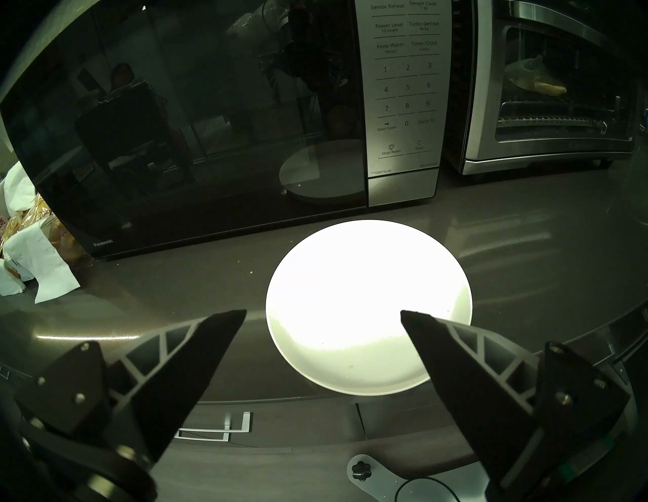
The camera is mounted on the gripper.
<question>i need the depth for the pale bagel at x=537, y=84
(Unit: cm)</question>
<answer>Around 24.1 cm.</answer>
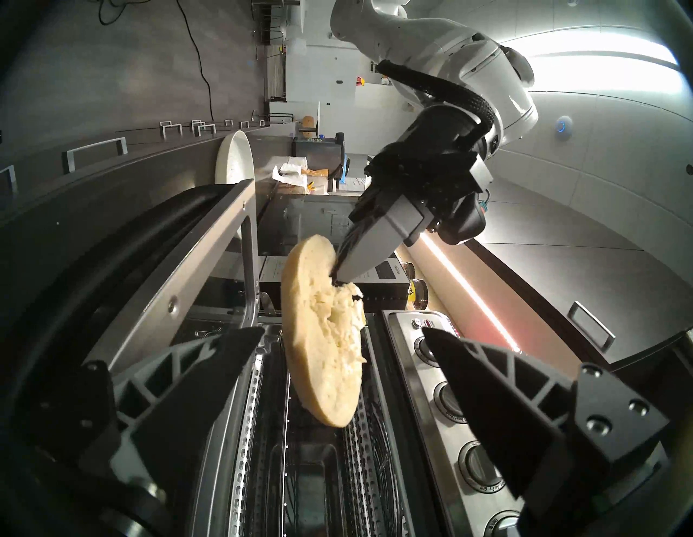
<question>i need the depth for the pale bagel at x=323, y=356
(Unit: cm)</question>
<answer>Around 14.3 cm.</answer>
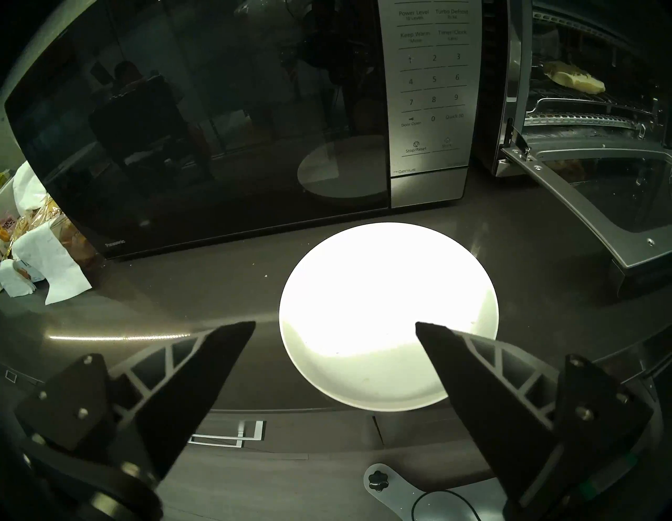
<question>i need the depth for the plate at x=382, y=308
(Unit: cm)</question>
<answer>Around 22.9 cm.</answer>
